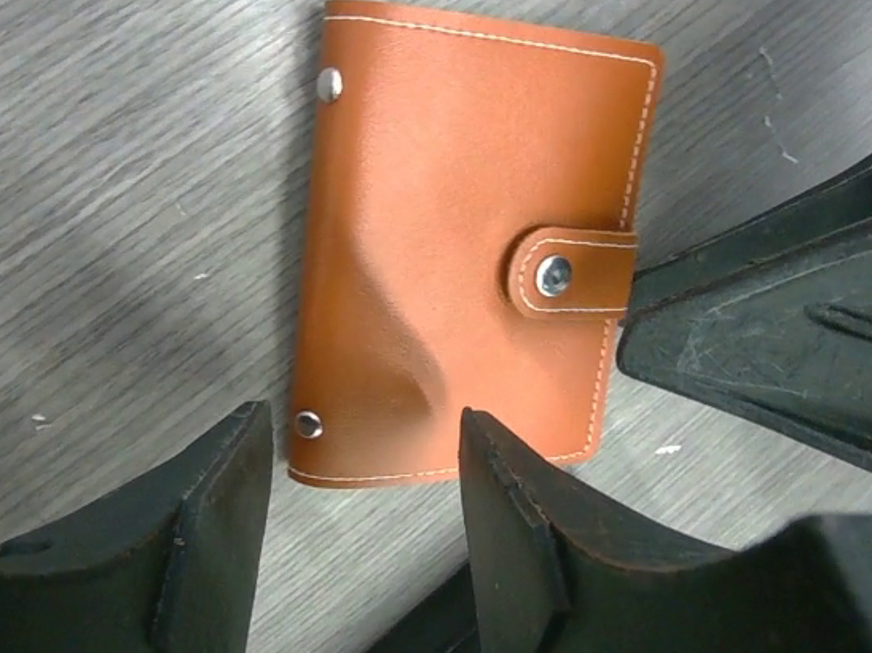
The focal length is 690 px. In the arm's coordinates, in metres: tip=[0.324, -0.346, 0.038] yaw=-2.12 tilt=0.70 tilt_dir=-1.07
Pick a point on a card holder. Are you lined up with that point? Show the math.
Card holder: at (485, 113)
Going straight down, the gripper lands at: (349, 409)
Offset right in the image ≈ 0.029 m
Offset up in the image ≈ 0.064 m
Image right, in the arm's axes = (cos(yaw), sin(yaw)) = (cos(-2.12), sin(-2.12)) = (-0.522, -0.853)
Image up, in the arm's axes = (-sin(yaw), cos(yaw)) = (0.853, -0.522)
Move = offset right × image right + offset up × image up = 0.029 × (-0.522, -0.853) + 0.064 × (0.853, -0.522) = (0.039, -0.058) m
Goal = tip + move = (0.324, -0.346) + (0.039, -0.058) = (0.363, -0.404) m
Length of the move = √(0.039² + (-0.058)²) = 0.070 m
Lined up (within 0.02 m)? 0.070 ≥ 0.02, so no
